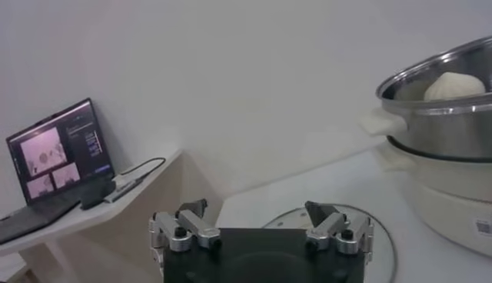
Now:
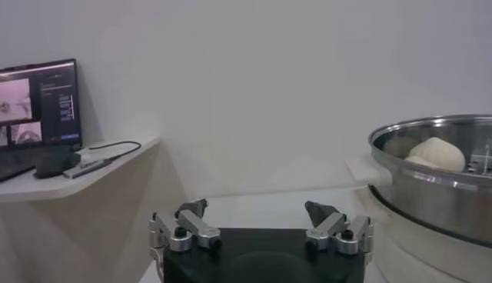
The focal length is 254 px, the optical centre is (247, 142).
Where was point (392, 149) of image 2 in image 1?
[404, 96]
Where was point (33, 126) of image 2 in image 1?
[70, 168]
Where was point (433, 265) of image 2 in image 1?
[470, 197]
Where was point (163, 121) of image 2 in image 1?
[180, 133]
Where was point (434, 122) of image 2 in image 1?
[442, 59]
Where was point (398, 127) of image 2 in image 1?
[405, 74]
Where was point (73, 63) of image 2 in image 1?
[89, 102]
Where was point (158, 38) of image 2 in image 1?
[156, 57]
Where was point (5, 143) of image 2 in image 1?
[52, 188]
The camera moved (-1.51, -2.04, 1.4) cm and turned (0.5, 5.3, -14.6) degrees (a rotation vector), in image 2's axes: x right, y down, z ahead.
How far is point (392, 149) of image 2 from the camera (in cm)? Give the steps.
Same point in image 1: (404, 96)
Lens distortion: small
Corrected for the turn = (404, 96) rotated by (-0.5, -5.3, 14.6) degrees = (379, 137)
Disparity in x = 379 - 392 = -13 px
Pixels from centre = 379 - 247 = 132 px
Depth = (focal length * move right - pixels from centre * move ahead) / disparity = (254 * (-1.51) - 132 * 1.4) / (-13) = (-383.54 - 184.8) / (-13) = -568.34 / (-13) = 43.7 cm
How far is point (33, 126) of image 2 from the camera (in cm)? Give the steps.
Same point in image 1: (70, 168)
Lens distortion: small
Corrected for the turn = (70, 168) rotated by (-0.5, -5.3, 14.6) degrees = (32, 120)
Disparity in y = 120 - 126 = -6 px, too small to triangulate
Estimated depth: about 72.6 cm
